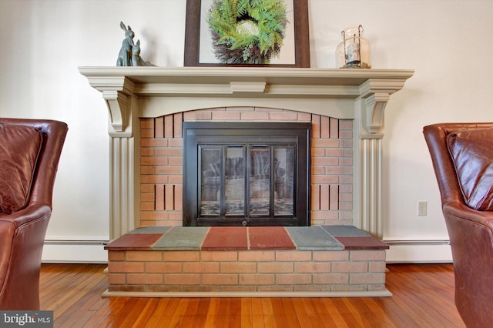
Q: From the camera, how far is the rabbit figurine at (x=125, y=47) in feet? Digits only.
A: 6.1
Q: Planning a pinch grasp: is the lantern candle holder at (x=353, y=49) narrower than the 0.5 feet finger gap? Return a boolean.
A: false
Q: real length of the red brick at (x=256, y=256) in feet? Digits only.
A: 0.7
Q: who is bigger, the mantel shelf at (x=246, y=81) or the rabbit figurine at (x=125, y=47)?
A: mantel shelf
